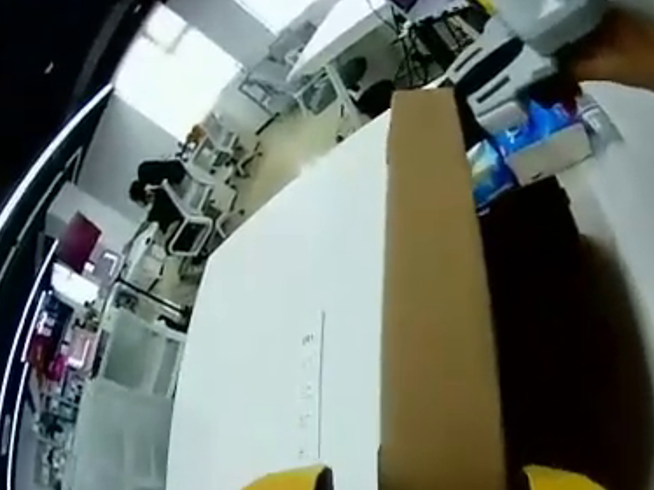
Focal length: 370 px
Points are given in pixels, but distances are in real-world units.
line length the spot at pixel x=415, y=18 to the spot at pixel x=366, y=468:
0.817 metres
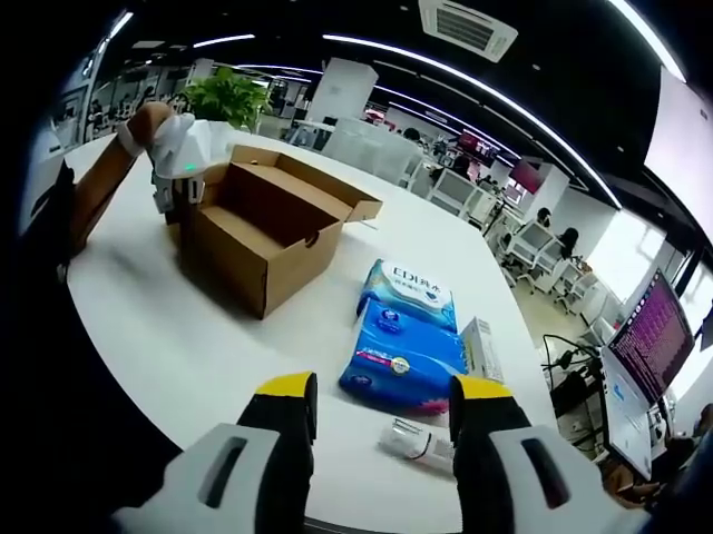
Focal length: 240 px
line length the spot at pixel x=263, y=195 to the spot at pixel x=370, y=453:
0.416 metres
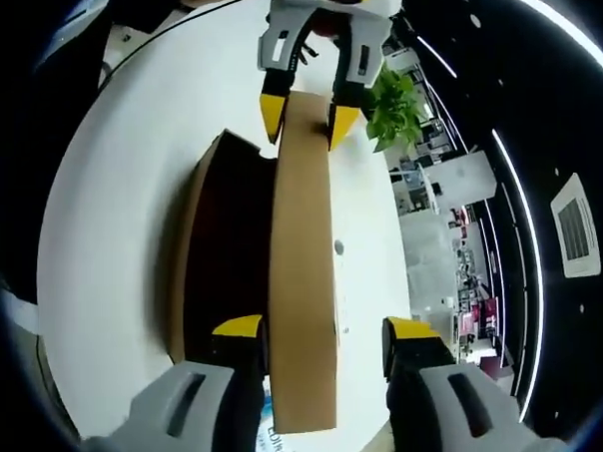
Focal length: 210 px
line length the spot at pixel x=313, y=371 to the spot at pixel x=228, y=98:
0.475 metres
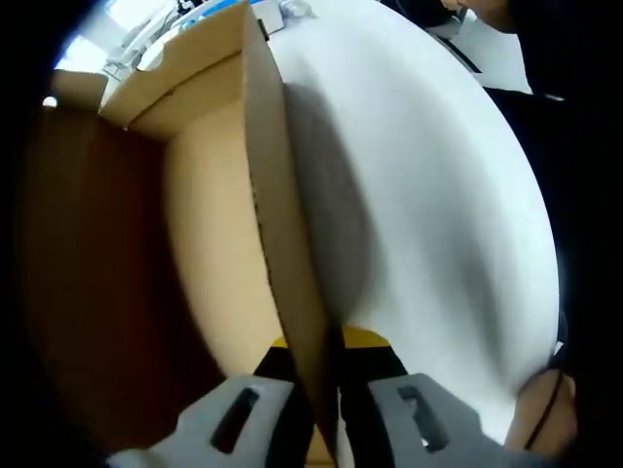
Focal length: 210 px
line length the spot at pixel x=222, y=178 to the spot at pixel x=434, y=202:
0.151 metres
